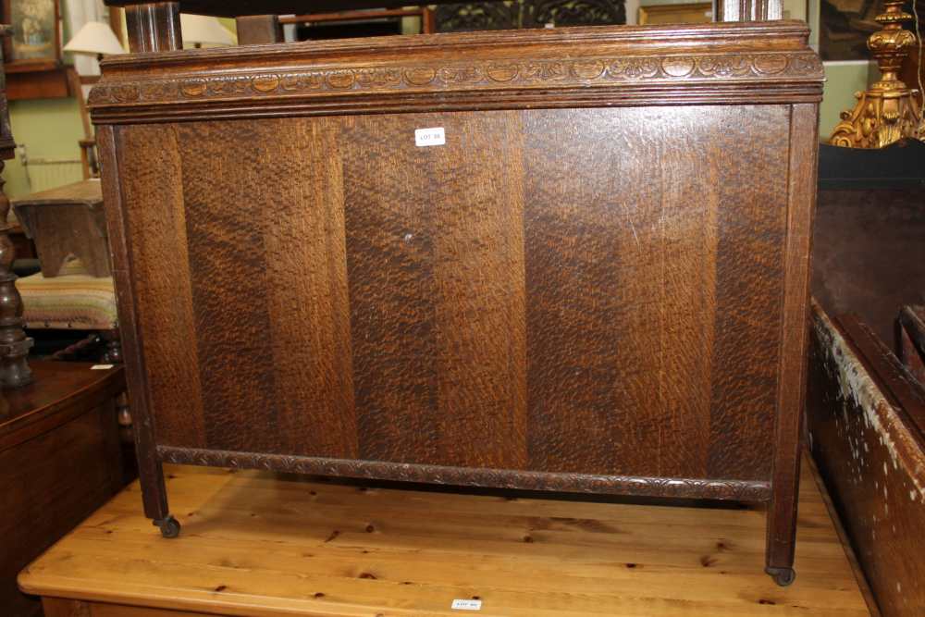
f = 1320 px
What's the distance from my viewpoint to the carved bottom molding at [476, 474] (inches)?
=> 101.5
